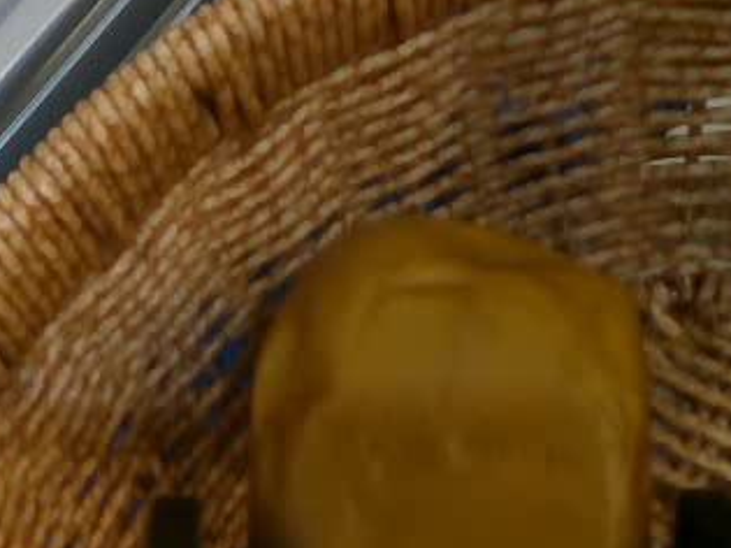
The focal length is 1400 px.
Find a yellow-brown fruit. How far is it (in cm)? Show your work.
Position in the image: (453, 474)
Endpoints: (252, 490), (653, 505)
Size in pixels = sqrt((653 - 252)**2 + (505 - 490)**2) = 401 px
True size ~ 5.3 cm
Depth = focal length * true size / size in pixels = 1400 * 5.3 / 401 = 18.5 cm
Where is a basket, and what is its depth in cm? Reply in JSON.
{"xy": [12, 337], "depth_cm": 19.9}
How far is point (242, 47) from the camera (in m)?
0.20
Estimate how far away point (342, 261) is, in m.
0.21
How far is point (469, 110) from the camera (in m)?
0.22
